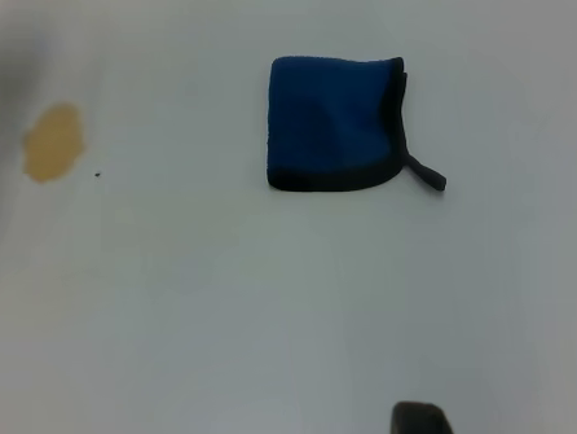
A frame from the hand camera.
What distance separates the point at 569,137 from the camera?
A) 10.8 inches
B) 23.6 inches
B)

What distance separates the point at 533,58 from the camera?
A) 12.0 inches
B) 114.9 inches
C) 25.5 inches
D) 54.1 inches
C)

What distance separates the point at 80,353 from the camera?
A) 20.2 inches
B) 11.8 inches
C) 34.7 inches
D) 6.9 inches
A)

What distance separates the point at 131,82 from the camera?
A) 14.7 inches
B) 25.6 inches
B)

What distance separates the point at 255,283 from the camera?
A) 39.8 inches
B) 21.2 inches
B)

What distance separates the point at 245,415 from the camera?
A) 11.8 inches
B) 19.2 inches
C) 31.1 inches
B)

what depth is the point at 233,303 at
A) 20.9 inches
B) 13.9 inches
A)

